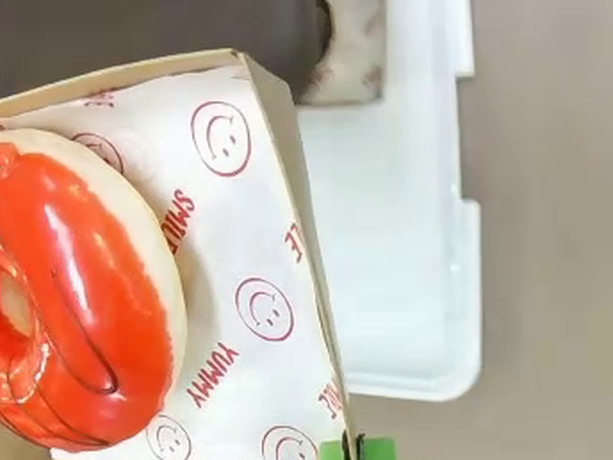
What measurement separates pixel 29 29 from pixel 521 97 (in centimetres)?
36.7

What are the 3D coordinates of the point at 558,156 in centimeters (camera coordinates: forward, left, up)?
(48.9, -20.1, 6.2)

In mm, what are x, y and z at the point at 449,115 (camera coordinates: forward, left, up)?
(497, -113, 92)

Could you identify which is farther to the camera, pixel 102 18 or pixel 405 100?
pixel 405 100

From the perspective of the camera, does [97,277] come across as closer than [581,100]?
Yes

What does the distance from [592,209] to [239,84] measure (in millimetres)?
422

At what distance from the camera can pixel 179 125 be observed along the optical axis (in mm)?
158

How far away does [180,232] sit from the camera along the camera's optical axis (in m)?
0.167

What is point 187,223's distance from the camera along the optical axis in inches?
6.53

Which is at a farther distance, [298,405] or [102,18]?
[102,18]

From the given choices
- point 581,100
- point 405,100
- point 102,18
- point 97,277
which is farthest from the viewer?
point 405,100

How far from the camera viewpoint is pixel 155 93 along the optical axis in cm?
15.8

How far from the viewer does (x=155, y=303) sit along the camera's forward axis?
0.153m

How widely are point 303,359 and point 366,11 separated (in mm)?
397

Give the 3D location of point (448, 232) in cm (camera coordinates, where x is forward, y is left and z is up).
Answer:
(53.4, -11.9, -0.1)

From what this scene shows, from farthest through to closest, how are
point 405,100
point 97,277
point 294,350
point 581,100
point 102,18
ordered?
1. point 405,100
2. point 581,100
3. point 102,18
4. point 294,350
5. point 97,277

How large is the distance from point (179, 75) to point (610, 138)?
0.418 meters

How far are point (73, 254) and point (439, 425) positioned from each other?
0.515m

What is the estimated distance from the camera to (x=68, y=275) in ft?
0.476

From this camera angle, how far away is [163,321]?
0.155m

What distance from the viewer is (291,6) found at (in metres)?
0.337

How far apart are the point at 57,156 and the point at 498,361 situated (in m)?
0.484

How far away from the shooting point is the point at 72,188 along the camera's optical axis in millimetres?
145
